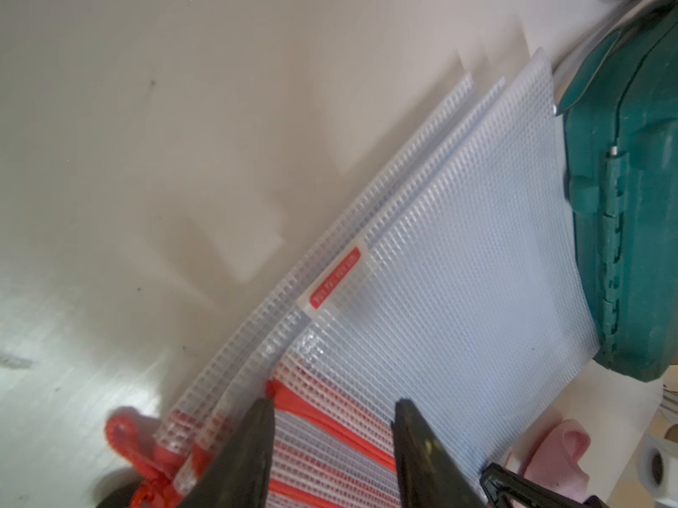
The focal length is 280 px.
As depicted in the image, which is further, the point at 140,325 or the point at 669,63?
the point at 669,63

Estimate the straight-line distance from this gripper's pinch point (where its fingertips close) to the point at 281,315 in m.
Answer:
0.04

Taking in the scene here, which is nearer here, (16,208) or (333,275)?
(16,208)

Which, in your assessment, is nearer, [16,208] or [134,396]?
[16,208]

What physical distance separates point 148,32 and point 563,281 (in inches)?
10.55

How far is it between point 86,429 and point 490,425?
9.31 inches

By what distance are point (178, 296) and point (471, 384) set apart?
0.567 feet

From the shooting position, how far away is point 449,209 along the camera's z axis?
0.419 ft

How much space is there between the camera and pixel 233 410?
96mm

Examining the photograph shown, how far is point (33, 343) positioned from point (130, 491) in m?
0.06

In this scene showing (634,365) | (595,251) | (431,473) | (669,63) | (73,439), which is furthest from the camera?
(634,365)

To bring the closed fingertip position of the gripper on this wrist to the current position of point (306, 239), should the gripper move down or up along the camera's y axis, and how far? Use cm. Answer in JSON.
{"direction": "up", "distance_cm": 5.5}

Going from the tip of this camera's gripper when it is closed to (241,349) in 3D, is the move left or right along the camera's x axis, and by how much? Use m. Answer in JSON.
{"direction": "left", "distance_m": 0.033}

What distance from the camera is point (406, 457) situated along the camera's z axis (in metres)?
0.08

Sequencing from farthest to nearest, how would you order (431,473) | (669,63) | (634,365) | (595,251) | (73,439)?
(634,365)
(595,251)
(669,63)
(73,439)
(431,473)

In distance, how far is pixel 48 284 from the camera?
0.238 feet

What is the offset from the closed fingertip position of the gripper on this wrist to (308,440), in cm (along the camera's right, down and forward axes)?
(-1.1, 2.1, 2.0)

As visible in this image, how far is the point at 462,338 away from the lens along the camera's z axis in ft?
0.52

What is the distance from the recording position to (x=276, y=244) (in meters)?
0.10

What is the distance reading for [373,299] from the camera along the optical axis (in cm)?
12.1

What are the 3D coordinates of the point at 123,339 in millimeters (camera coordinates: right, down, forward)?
(-66, 24, 85)

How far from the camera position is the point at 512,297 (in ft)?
0.60

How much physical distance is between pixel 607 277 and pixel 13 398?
298 millimetres

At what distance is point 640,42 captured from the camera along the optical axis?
15.5cm

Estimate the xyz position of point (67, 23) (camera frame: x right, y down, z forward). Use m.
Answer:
(-0.062, -0.049, 0.063)

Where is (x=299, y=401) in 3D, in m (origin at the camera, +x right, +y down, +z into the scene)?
(-0.015, 0.053, 0.109)

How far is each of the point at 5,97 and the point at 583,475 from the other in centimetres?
42.6
